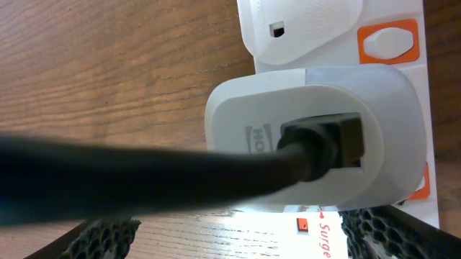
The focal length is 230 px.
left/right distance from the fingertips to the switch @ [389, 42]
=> right: 60 mm
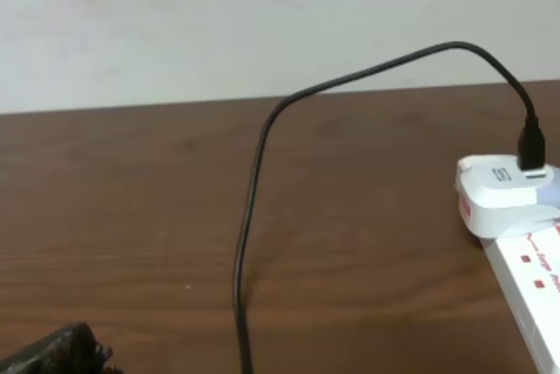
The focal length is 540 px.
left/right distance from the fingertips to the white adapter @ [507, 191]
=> right: 89 mm
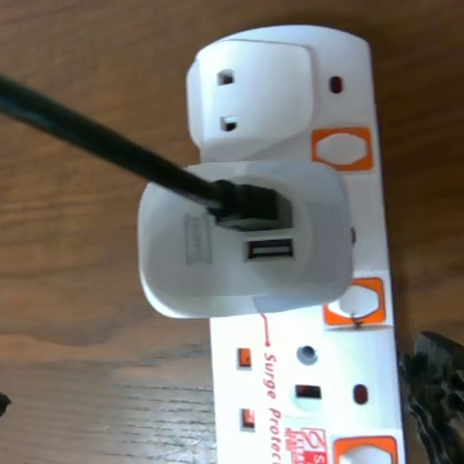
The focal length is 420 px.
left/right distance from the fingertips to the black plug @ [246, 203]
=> right: 14 mm
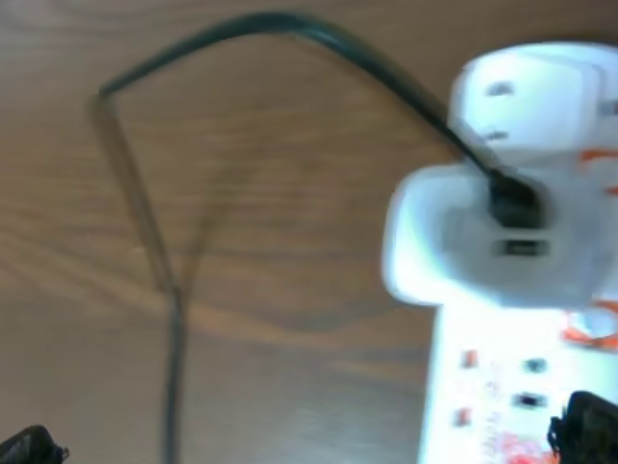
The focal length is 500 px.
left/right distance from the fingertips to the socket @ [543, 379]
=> right: 90 mm
